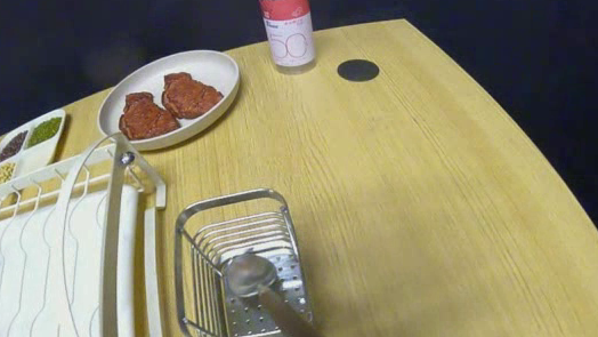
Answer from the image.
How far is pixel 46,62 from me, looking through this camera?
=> 52.9 cm
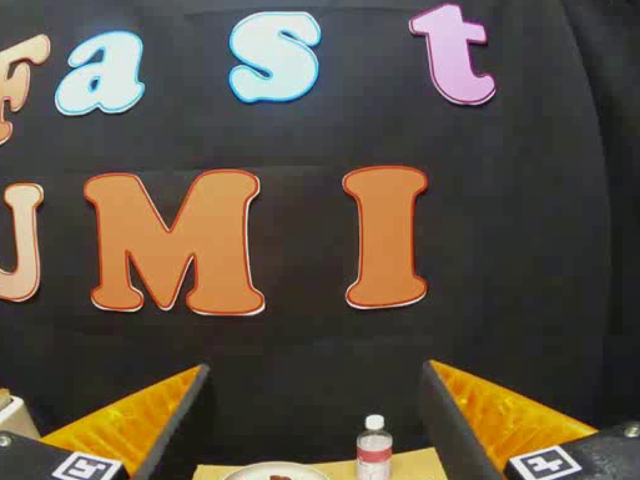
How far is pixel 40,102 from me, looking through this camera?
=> 72.0 cm
